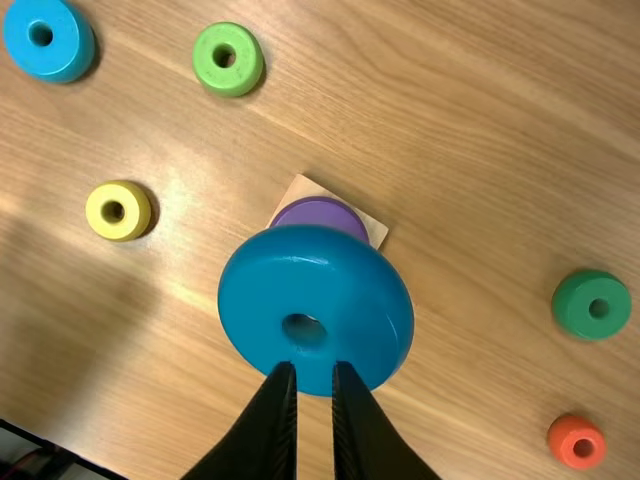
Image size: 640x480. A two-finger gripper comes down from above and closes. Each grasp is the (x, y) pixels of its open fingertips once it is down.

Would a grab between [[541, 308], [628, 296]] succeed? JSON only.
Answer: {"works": true}

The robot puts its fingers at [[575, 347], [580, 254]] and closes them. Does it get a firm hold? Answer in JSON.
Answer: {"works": true}

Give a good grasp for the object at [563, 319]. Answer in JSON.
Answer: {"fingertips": [[564, 343], [605, 259]]}

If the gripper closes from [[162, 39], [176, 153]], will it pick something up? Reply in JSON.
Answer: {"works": false, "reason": "misses"}

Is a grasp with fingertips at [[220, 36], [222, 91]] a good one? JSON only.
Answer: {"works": false, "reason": "too_narrow"}

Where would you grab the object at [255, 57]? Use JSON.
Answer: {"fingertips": [[190, 92], [270, 36]]}

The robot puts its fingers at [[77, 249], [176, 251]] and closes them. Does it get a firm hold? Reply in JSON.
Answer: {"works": false, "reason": "slips"}

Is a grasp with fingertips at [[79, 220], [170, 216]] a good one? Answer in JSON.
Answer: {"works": true}

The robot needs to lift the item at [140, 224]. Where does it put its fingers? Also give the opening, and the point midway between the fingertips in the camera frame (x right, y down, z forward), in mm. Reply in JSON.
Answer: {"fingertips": [[118, 167], [130, 253]], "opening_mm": 70, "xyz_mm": [-154, -25, 314]}

